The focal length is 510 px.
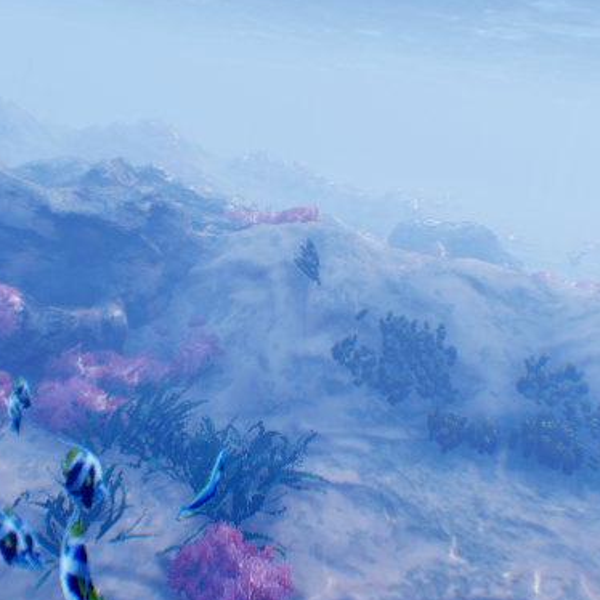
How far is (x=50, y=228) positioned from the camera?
1154cm

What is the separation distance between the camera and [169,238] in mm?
13774

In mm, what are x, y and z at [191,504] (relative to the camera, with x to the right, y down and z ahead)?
(-677, 1224, 3262)

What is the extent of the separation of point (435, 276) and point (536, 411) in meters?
4.12

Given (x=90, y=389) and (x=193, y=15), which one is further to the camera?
(x=193, y=15)

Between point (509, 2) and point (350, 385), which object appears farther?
point (509, 2)

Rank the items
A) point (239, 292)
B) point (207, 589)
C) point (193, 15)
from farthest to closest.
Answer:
point (193, 15) → point (239, 292) → point (207, 589)

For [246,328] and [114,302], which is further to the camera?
[246,328]

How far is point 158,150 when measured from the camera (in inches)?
1253

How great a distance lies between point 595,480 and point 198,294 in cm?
925

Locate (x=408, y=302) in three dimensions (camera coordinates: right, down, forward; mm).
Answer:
(2662, -23, 13301)

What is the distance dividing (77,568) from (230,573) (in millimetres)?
4705

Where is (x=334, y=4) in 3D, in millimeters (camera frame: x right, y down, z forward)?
(1988, -17374, 28403)

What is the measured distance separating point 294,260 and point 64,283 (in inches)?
222

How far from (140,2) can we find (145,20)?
10.2m

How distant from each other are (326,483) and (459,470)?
253cm

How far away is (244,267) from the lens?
13.6 metres

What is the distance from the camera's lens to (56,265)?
11878 mm

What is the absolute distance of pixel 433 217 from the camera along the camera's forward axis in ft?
120

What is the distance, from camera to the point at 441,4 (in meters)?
25.3

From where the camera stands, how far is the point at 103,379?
10709 millimetres

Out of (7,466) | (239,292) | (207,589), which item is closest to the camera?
(207,589)

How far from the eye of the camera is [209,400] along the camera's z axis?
11627mm
